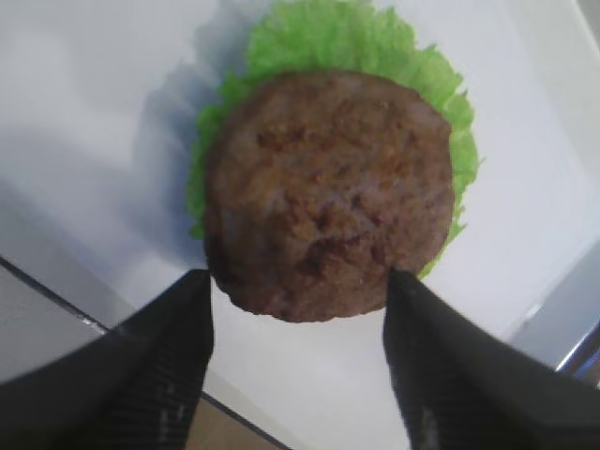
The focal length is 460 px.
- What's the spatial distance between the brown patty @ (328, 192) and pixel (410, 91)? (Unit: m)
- 0.046 metres
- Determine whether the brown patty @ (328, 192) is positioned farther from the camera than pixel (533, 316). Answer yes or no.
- No
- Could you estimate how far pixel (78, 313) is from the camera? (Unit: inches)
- 6.6 inches
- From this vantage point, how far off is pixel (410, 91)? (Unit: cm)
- 15.6 centimetres
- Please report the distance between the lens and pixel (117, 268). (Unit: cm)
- 16.8 centimetres
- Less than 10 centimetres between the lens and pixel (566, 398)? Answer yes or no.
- Yes
